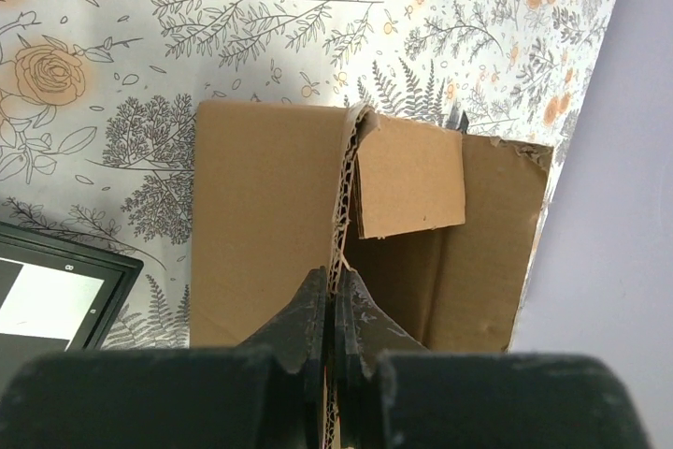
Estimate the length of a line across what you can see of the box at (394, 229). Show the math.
True size ≈ 18.6 cm
Edge pixels: (193, 223), (533, 234)
Apparent size = sqrt((533 - 193)^2 + (234 - 223)^2) = 340 px
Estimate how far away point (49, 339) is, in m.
0.20
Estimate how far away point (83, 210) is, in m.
0.21
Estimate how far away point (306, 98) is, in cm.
28.1
